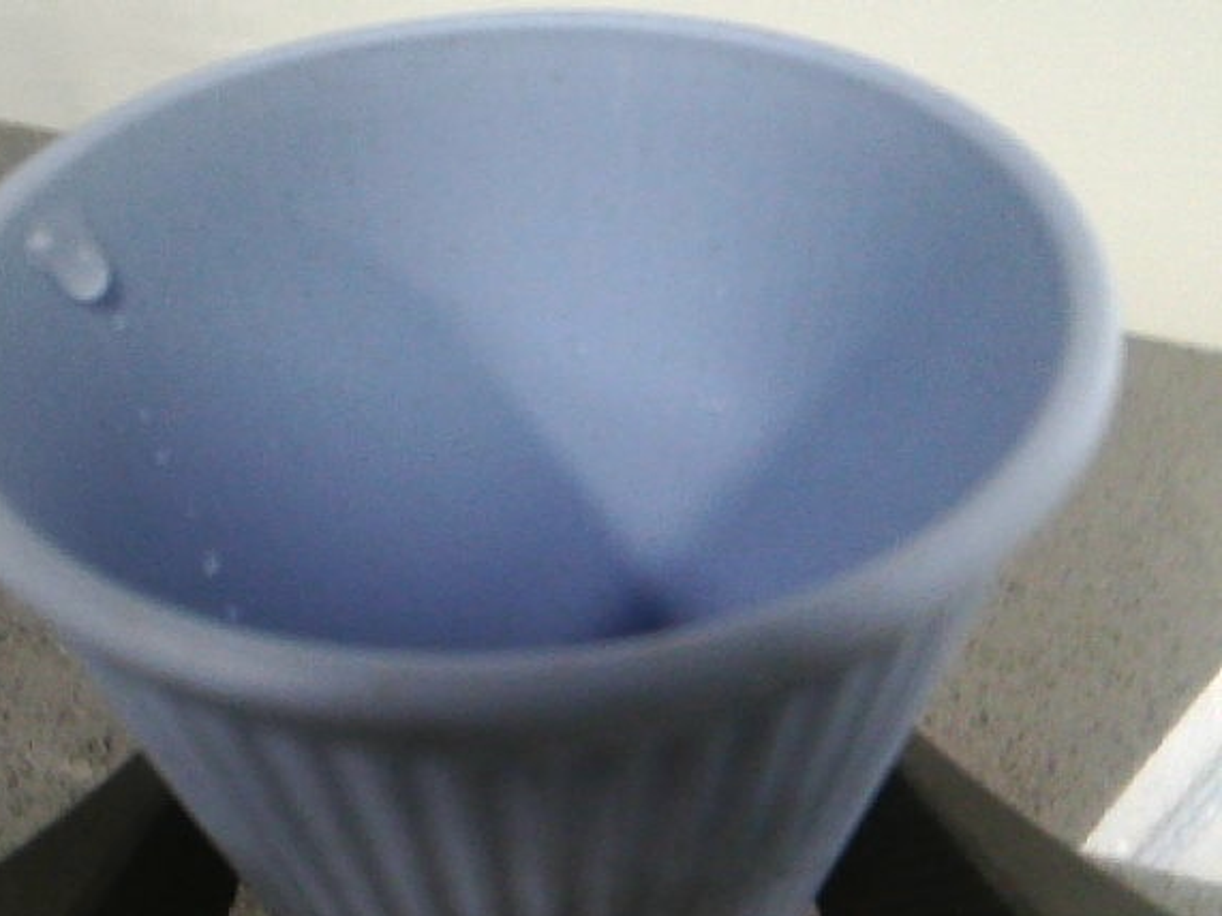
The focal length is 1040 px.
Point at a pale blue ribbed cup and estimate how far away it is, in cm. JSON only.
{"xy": [516, 433], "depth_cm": 13.1}
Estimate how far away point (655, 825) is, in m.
0.06
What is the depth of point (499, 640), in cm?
14.6
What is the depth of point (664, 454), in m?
0.13
